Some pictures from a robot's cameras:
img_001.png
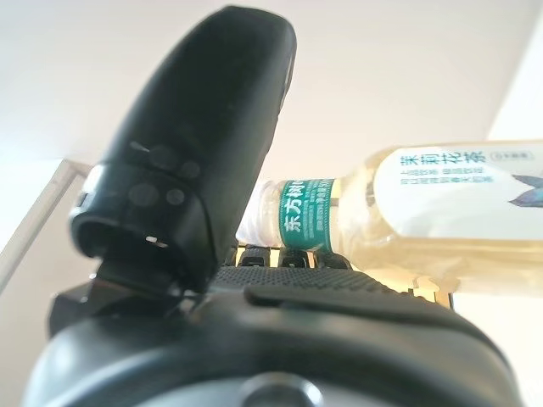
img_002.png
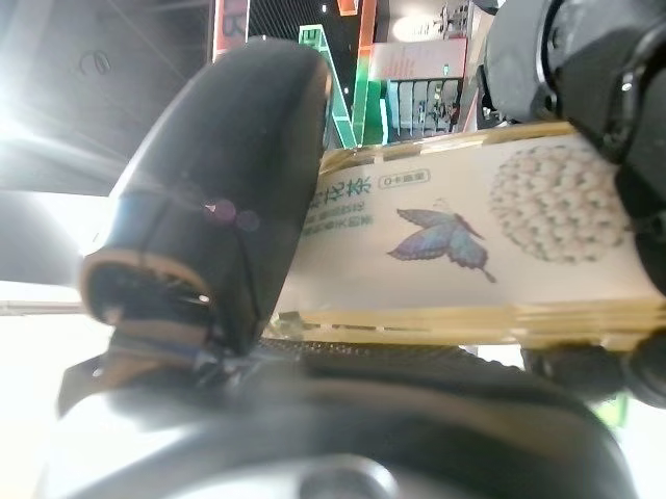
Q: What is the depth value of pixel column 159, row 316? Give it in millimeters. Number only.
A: 56
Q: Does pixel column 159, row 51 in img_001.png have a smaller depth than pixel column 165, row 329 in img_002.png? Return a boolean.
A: false
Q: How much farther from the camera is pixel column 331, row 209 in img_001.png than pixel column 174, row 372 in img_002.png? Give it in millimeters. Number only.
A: 67
